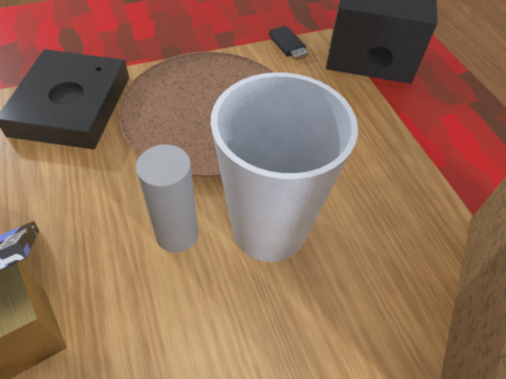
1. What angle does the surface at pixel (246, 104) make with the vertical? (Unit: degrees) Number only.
6
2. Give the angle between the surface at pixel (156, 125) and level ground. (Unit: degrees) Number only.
0
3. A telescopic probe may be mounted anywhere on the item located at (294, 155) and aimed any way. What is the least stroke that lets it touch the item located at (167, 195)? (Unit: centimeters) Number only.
1.5
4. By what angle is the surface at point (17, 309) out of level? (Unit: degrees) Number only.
0
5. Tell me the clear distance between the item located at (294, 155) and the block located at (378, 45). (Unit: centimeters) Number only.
14.2
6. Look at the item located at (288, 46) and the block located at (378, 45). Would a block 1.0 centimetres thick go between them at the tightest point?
Yep
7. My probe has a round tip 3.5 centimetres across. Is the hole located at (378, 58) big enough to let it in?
Nope
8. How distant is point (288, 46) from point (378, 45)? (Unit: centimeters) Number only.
8.0
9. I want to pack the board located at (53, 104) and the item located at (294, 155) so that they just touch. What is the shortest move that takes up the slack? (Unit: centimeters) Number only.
11.7
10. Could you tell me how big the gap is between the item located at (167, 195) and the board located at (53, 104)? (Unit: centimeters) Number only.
8.4
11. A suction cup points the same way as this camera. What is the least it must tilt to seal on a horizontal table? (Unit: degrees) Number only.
36
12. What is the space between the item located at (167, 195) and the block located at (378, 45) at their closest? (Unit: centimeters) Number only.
19.2
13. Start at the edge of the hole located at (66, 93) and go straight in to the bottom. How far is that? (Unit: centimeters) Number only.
0.6
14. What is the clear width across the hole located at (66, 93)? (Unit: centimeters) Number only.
2.6
